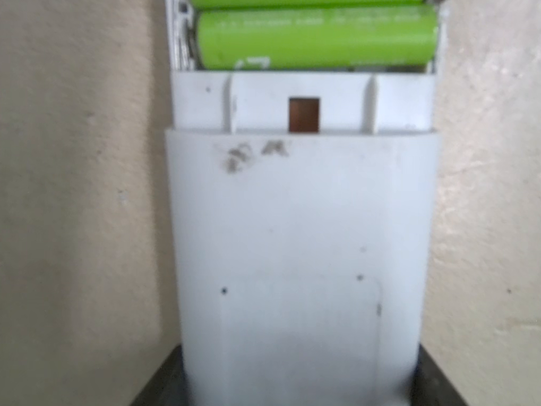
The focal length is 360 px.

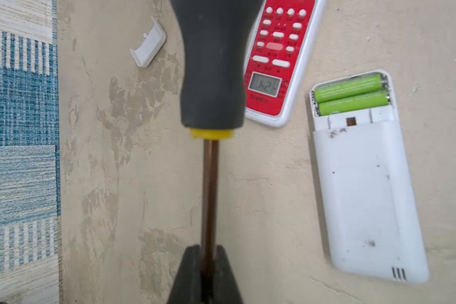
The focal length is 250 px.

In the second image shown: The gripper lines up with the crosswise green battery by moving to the right.
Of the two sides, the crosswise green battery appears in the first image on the right.
